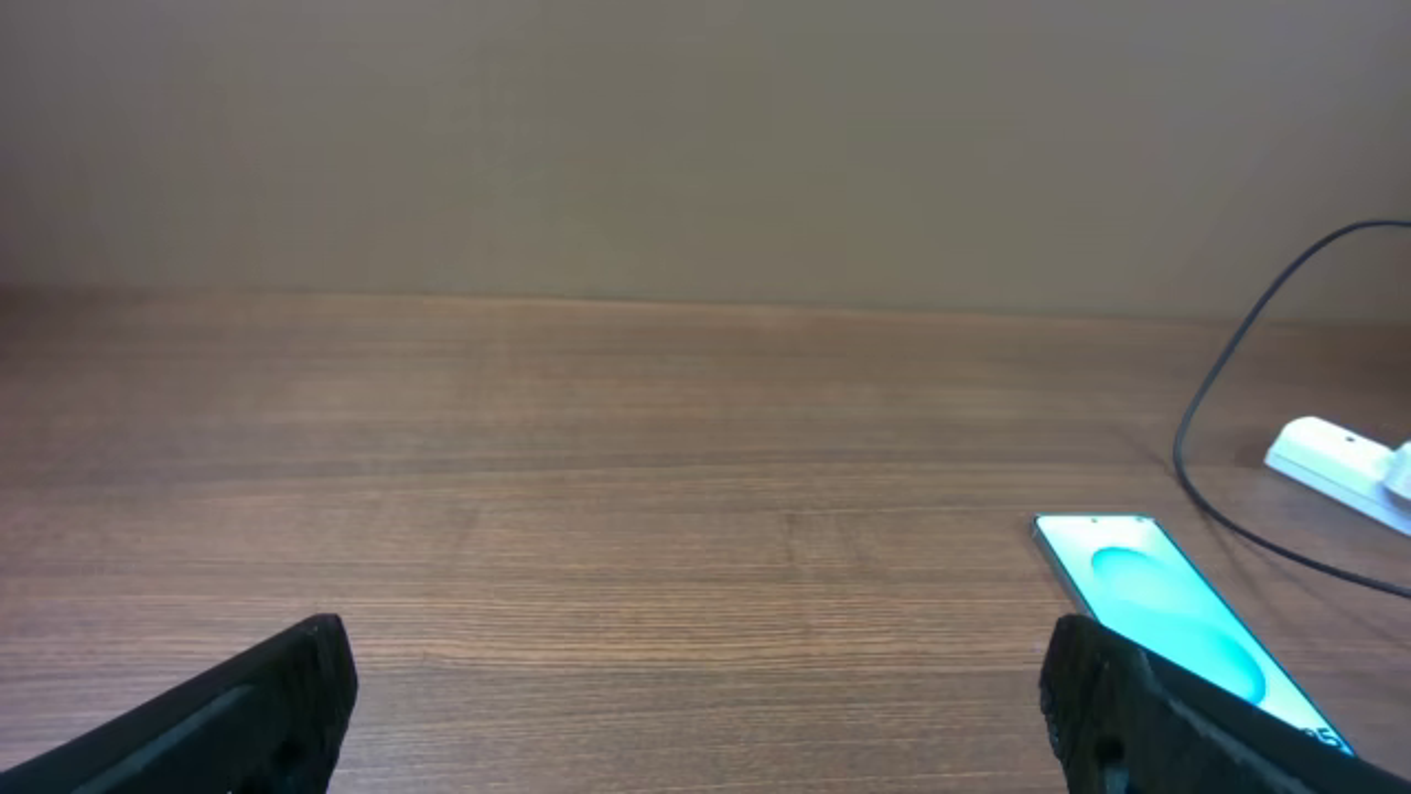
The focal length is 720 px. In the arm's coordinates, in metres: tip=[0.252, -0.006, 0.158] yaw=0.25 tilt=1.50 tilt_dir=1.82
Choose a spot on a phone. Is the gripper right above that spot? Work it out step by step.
Phone: at (1169, 607)
Spot straight below the gripper: below the image
Gap right in the image ≈ 0.231 m
Gap up in the image ≈ 0.177 m
Image right, in the arm's axes = (cos(yaw), sin(yaw)) = (cos(0.25), sin(0.25)) = (0.969, 0.247)
Image up, in the arm's axes = (-sin(yaw), cos(yaw)) = (-0.247, 0.969)
Move = gap right × image right + gap up × image up = 0.231 × (0.969, 0.247) + 0.177 × (-0.247, 0.969) = (0.180, 0.229) m
Goal = tip + move = (0.252, -0.006) + (0.180, 0.229) = (0.432, 0.223) m
Distance to move = √(0.180² + 0.229²) = 0.291 m
Lined up (within 0.02 m)? 0.291 ≥ 0.02, so no
